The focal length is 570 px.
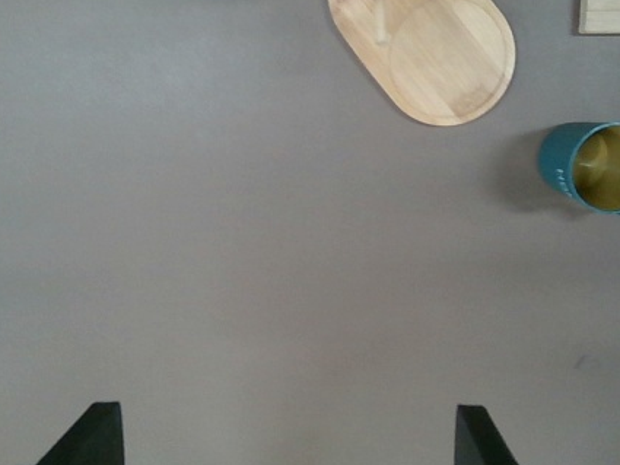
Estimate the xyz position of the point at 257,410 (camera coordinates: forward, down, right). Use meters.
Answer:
(0.684, 0.214, -0.063)

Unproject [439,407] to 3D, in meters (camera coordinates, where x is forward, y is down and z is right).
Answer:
(0.666, 0.207, 0.154)

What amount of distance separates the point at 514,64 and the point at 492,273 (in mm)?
225

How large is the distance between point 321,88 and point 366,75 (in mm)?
49

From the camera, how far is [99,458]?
0.14 meters

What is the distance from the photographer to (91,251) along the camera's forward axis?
0.66 metres

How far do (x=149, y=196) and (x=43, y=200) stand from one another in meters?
0.12

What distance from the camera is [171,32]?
0.60 meters

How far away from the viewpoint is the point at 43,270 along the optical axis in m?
0.67

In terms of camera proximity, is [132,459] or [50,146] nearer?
[50,146]

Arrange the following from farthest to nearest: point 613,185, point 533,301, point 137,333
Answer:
1. point 137,333
2. point 533,301
3. point 613,185

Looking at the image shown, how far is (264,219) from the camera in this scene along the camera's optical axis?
632 mm

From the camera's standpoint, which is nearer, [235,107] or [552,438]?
[235,107]

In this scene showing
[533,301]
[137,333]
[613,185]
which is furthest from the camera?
[137,333]

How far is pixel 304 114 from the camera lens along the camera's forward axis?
1.983ft

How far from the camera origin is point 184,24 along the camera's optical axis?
0.59 m

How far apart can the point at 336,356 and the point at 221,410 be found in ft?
0.52

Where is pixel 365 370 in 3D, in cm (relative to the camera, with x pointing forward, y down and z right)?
(66.3, 16.2, 6.5)

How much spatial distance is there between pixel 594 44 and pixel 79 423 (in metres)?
0.60

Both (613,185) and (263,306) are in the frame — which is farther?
(263,306)

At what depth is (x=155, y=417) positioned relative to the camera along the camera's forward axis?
2.283ft

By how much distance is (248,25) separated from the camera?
58.9 centimetres

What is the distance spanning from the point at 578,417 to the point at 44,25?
2.445 ft
